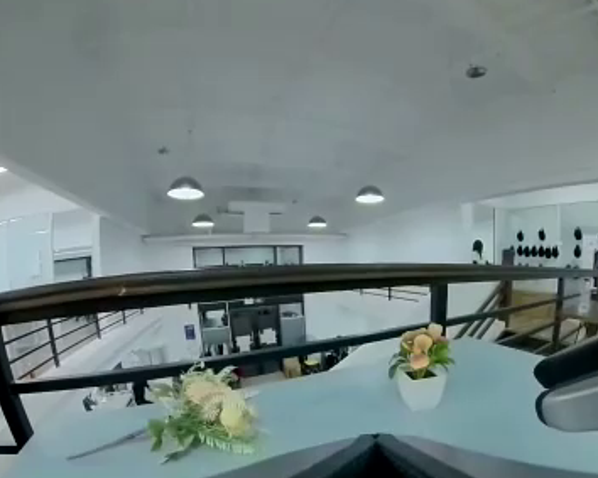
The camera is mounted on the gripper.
estimated depth of point x=597, y=315: 0.86 m
point x=213, y=142 range from camera: 4.48 m
dist point x=358, y=217 to point x=213, y=142: 3.79 m
point x=358, y=217 depth: 6.58 m
lens-to-point x=230, y=426 distance: 0.29 m
